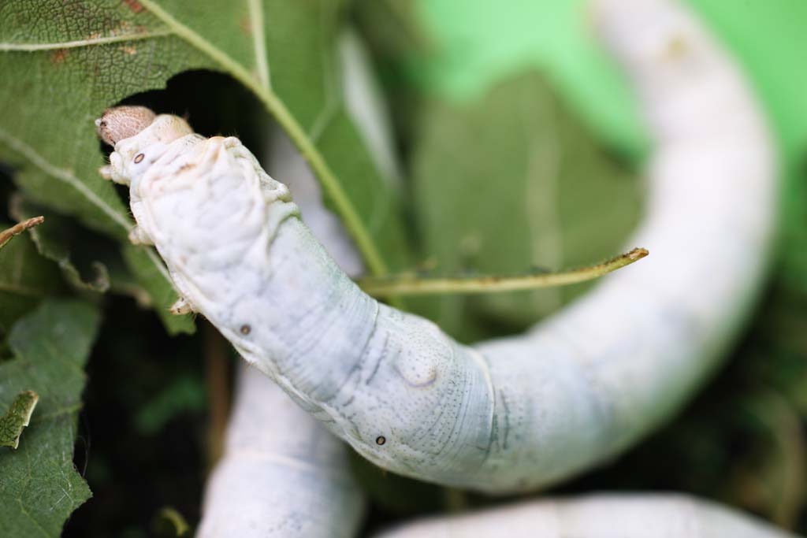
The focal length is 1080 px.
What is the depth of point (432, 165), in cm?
9.5
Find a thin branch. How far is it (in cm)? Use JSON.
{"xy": [492, 282], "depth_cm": 7.2}
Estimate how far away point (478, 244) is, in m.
0.09
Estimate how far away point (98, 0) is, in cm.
6.8
